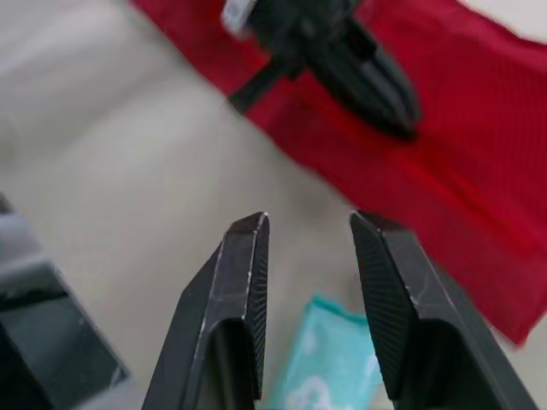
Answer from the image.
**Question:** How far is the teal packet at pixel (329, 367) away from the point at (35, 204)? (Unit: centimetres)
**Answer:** About 20.3 cm, straight-line.

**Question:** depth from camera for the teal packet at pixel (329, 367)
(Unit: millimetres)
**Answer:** The teal packet at pixel (329, 367) sits about 162 mm away.

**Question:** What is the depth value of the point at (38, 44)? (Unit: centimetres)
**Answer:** Its depth is about 24.9 cm.

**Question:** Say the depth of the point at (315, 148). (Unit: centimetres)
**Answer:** That's 21.7 cm.

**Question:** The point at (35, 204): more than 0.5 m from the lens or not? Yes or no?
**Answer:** No

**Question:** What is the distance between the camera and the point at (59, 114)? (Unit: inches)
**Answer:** It's roughly 9.1 in from the lens.

